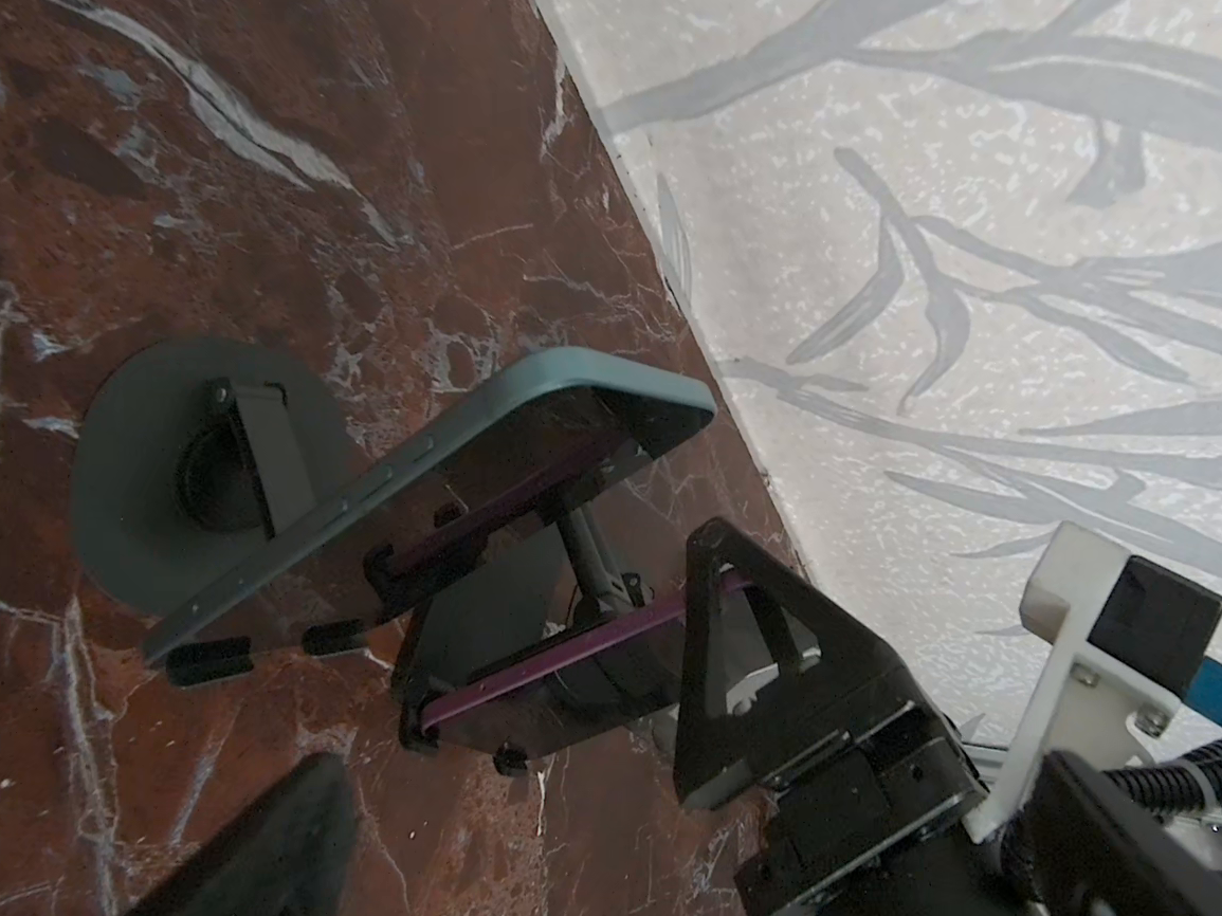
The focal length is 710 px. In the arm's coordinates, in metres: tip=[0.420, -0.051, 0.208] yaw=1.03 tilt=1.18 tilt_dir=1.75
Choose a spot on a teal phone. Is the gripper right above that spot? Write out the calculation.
Teal phone: pixel (426, 512)
Going straight down, the gripper lands at: (21, 671)
Offset right in the image: about 0.022 m
Offset up in the image: about 0.037 m
Image right, in the arm's axes = (cos(yaw), sin(yaw)) = (cos(1.03), sin(1.03)) = (0.515, 0.857)
Image up, in the arm's axes = (-sin(yaw), cos(yaw)) = (-0.857, 0.515)
Move = offset right * image right + offset up * image up = 0.022 * (0.515, 0.857) + 0.037 * (-0.857, 0.515) = (-0.020, 0.038) m
New position = tip + move = (0.420, -0.051) + (-0.020, 0.038) = (0.400, -0.013) m
Length of the move = sqrt((-0.020)^2 + 0.038^2) = 0.043 m
Lined up (within 0.02 m)? 0.043 >= 0.02, so no
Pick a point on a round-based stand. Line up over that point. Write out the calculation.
Round-based stand: pixel (151, 459)
Going straight down, the gripper lands at: (21, 671)
Offset right in the image: about 0.023 m
Offset up in the image: about 0.053 m
Image right, in the arm's axes = (cos(yaw), sin(yaw)) = (cos(1.03), sin(1.03)) = (0.515, 0.857)
Image up, in the arm's axes = (-sin(yaw), cos(yaw)) = (-0.857, 0.515)
Move = offset right * image right + offset up * image up = 0.023 * (0.515, 0.857) + 0.053 * (-0.857, 0.515) = (-0.034, 0.047) m
New position = tip + move = (0.420, -0.051) + (-0.034, 0.047) = (0.386, -0.004) m
Length of the move = sqrt((-0.034)^2 + 0.047^2) = 0.058 m
Lined up to begin with (within 0.02 m)? 0.058 >= 0.02, so no
